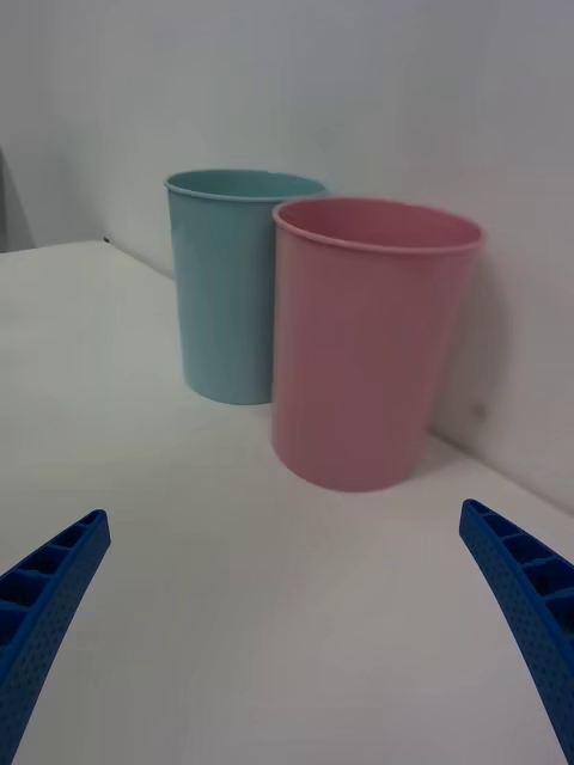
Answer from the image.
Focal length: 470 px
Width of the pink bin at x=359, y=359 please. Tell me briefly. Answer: It's about 5.5 inches across.
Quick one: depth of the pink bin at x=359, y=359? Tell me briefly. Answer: Close to 13.8 inches.
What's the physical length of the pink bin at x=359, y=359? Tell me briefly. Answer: Looks like 10.4 inches.
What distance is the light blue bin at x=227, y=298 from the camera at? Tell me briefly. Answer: The light blue bin at x=227, y=298 sits about 17.9 inches away.
